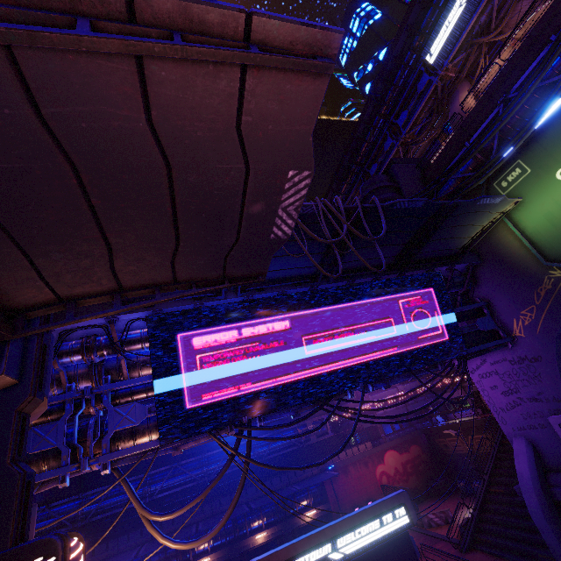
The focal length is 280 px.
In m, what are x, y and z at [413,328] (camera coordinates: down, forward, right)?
(2.27, 13.30, 6.30)

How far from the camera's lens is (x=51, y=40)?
1774mm

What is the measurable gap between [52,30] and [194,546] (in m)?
12.3

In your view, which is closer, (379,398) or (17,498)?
(17,498)

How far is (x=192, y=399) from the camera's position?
9812 millimetres

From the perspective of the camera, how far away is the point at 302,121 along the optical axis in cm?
302

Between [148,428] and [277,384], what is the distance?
476 cm

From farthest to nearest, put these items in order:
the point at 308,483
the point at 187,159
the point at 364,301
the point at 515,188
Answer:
the point at 308,483 > the point at 515,188 > the point at 364,301 > the point at 187,159

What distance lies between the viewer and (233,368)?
10469mm

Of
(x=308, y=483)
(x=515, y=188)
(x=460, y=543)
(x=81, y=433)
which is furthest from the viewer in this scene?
(x=308, y=483)

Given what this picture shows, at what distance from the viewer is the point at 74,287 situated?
4266mm

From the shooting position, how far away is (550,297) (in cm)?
1349

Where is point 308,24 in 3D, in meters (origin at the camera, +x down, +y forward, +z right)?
(-2.13, 2.33, 0.24)

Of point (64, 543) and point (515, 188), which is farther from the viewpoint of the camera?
point (515, 188)

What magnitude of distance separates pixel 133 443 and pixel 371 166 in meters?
47.6

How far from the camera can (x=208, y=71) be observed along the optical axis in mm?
2434

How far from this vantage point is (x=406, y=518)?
8.80 metres

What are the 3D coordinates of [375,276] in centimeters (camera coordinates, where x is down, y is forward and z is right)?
(-19, 1371, 465)

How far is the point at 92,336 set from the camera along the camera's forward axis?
10469mm

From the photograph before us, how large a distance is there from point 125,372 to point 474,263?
1836 centimetres

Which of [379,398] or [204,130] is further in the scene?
[379,398]

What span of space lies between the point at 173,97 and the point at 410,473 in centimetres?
3992

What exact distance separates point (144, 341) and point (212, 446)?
42.5 meters
